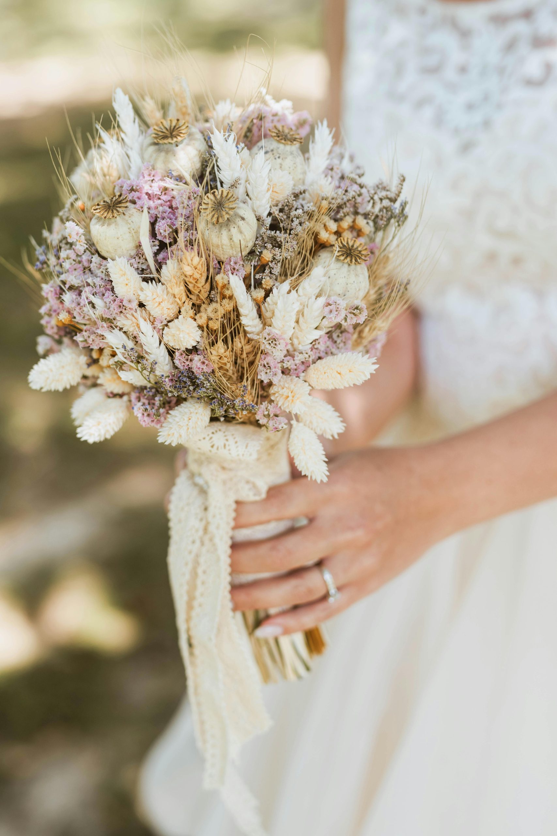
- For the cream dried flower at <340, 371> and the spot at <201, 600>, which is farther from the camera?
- the spot at <201, 600>
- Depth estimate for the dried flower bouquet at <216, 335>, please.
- approx. 0.553 m
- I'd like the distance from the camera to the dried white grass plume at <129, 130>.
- approx. 0.573 m
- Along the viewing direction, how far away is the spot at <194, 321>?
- approx. 0.544 m
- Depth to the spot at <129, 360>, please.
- approx. 0.553 m
